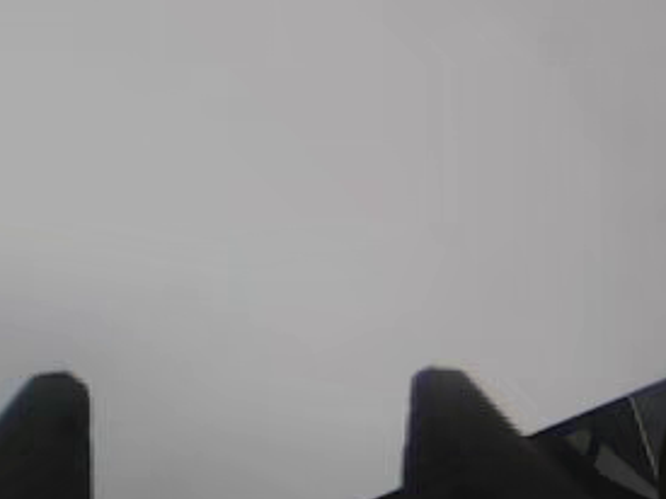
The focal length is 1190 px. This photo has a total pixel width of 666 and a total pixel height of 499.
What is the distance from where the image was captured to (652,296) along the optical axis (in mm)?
364

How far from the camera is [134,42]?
1.040ft

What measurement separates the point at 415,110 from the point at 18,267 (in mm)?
120

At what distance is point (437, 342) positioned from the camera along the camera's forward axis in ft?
1.126

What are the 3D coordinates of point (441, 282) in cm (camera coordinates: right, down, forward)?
(3.1, 0.9, 34.4)

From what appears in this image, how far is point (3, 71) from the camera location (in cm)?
30.6

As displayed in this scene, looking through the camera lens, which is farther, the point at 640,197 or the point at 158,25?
the point at 640,197

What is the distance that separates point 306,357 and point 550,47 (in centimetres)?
11.7

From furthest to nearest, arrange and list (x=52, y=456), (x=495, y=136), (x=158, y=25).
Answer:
(x=495, y=136), (x=158, y=25), (x=52, y=456)

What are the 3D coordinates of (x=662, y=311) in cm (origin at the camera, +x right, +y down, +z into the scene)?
(9.6, 1.7, 36.5)

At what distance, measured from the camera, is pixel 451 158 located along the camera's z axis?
1.133 ft

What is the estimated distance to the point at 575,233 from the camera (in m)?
0.357

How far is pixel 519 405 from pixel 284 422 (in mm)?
69

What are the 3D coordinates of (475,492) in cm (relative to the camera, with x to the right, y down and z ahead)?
(1.1, 1.9, 9.6)

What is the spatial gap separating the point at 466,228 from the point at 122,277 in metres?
0.100

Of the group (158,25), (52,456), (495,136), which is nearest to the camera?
(52,456)

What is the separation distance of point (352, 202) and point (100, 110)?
7.5cm

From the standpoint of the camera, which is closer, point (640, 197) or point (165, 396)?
point (165, 396)

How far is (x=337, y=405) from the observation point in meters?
0.334

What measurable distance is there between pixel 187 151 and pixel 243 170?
0.016m

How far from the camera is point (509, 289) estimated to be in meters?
0.350

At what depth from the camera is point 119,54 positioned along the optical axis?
0.316 m

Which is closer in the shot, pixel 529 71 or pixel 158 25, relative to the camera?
pixel 158 25
